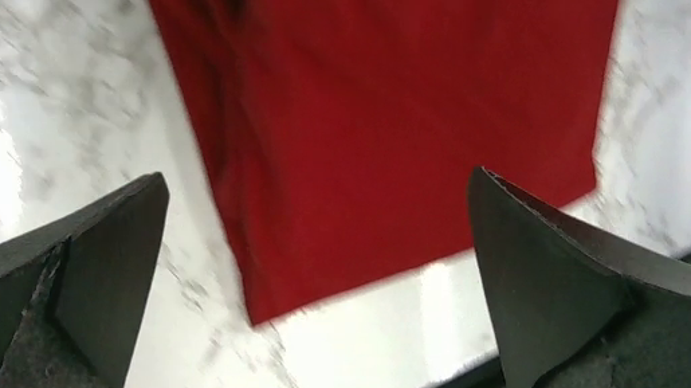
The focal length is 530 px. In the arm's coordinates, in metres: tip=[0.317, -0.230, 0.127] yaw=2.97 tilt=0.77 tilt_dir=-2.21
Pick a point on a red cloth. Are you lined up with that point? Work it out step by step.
Red cloth: pixel (385, 4)
Going straight down, the gripper lands at: (233, 125)
Offset right in the picture ≈ 0.068 m
Offset up in the picture ≈ 0.051 m
Picture right, in the arm's axes = (cos(yaw), sin(yaw)) = (cos(2.97), sin(2.97)) = (-0.985, 0.171)
Picture up, in the arm's axes = (-sin(yaw), cos(yaw)) = (-0.171, -0.985)
Move = offset right × picture right + offset up × picture up = 0.068 × (-0.985, 0.171) + 0.051 × (-0.171, -0.985) = (-0.076, -0.039) m
Goal = tip + move = (0.317, -0.230) + (-0.076, -0.039) = (0.241, -0.269) m
Distance to move = √((-0.076)² + (-0.039)²) = 0.085 m
Lined up (within 0.02 m)? 0.085 ≥ 0.02, so no
